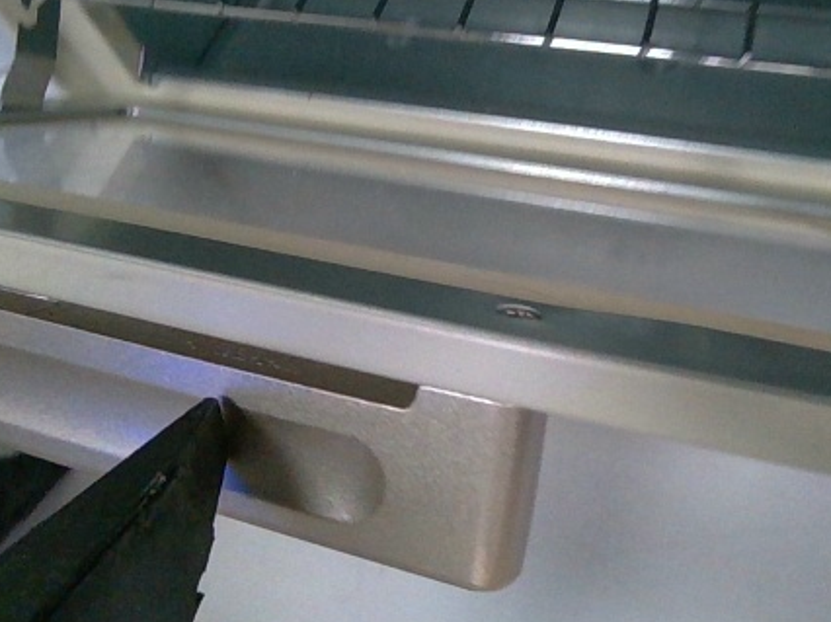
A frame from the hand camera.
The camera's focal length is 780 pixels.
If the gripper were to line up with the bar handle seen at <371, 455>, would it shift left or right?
Left
